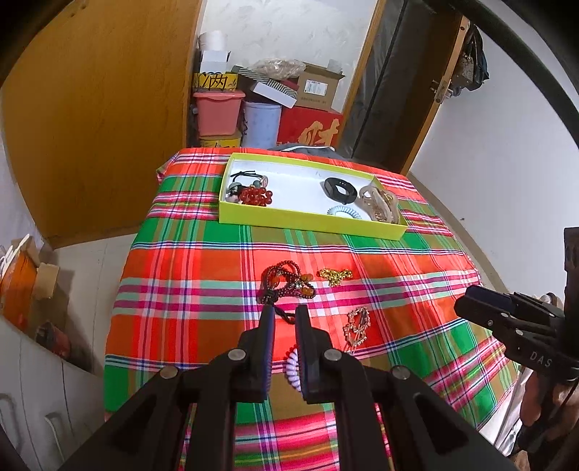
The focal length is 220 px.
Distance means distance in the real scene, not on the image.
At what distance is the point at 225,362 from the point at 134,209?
2.980ft

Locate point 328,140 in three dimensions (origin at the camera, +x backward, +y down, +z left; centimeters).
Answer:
(-122.1, -68.3, -25.3)

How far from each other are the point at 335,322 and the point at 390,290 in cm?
9.4

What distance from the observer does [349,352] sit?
0.194 metres

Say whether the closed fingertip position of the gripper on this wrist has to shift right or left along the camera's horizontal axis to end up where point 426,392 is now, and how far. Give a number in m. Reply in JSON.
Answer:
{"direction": "right", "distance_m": 0.047}

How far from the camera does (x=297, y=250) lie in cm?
27.1

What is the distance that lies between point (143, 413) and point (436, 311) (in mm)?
328

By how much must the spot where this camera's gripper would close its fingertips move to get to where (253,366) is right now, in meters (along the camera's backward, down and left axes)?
(0.056, 0.008, 0.012)

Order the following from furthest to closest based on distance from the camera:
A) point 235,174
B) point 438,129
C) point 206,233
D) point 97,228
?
point 438,129 > point 97,228 > point 235,174 > point 206,233

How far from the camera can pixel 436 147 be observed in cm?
151.2

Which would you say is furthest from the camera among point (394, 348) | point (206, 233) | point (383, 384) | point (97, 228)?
point (97, 228)

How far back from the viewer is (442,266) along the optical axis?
0.316 meters

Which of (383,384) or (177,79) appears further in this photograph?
(177,79)

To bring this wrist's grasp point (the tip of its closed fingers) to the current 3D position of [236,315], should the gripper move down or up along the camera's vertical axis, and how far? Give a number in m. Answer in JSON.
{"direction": "down", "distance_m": 0.023}

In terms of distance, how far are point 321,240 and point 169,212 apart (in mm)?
209

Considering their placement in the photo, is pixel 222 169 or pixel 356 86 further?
pixel 356 86

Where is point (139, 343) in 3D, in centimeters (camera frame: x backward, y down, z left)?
(-15.5, 8.1, 13.2)

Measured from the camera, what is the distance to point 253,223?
280mm

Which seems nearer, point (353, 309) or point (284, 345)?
point (284, 345)

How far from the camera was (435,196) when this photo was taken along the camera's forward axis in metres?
1.667

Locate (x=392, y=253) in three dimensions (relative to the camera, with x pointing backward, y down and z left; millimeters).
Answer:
(-308, 1, -158)

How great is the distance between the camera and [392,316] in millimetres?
233

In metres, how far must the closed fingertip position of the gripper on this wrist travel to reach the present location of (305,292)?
0.103

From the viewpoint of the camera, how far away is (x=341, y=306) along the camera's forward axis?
0.229 m

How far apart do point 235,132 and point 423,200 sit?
2.792 feet

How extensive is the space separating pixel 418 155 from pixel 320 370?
2.299 m

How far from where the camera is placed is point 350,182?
1.340 ft
